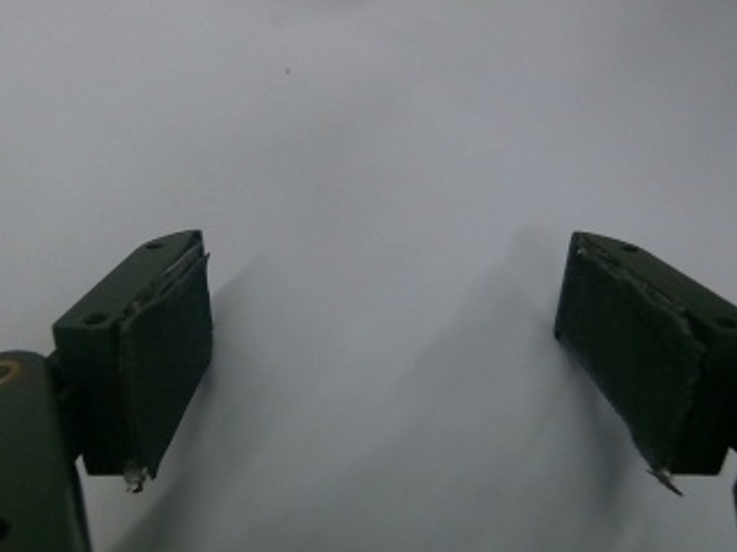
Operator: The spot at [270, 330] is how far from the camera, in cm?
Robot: 10.8 centimetres
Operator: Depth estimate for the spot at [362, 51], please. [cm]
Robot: 14.4 centimetres
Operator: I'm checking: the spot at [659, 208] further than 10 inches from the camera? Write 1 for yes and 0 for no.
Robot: 0
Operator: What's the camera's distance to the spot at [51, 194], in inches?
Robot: 4.7 inches
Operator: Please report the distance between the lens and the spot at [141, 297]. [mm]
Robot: 70 millimetres
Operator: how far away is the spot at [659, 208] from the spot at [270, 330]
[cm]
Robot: 9.9 centimetres
